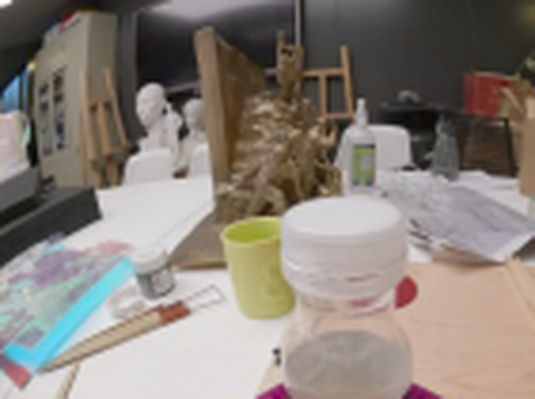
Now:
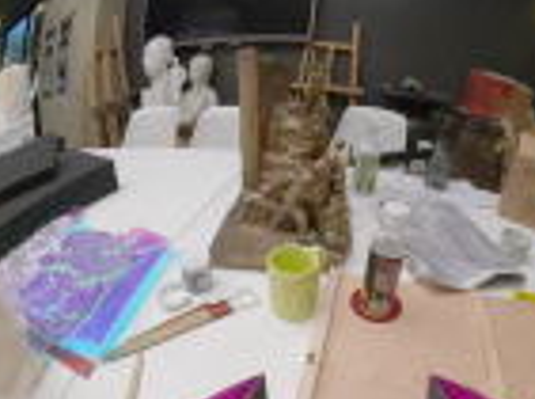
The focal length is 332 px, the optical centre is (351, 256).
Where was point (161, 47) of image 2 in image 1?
[152, 94]
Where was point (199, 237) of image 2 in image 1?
[168, 244]
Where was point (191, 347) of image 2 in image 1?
[132, 355]
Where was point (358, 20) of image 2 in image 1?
[345, 43]
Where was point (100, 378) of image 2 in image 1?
[33, 388]
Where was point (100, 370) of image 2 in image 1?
[35, 381]
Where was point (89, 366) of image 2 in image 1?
[26, 377]
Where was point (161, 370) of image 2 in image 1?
[92, 382]
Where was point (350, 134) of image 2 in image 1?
hidden
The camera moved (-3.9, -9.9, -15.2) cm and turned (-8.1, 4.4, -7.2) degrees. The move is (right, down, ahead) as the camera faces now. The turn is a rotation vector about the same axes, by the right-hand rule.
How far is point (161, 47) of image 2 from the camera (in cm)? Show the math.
Same point in image 1: (152, 94)
Lens distortion: too large to triangulate
Depth by eye ~ 170.5 cm
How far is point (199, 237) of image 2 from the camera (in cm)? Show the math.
Same point in image 1: (168, 244)
Lens distortion: too large to triangulate
Depth by eye ~ 67.1 cm
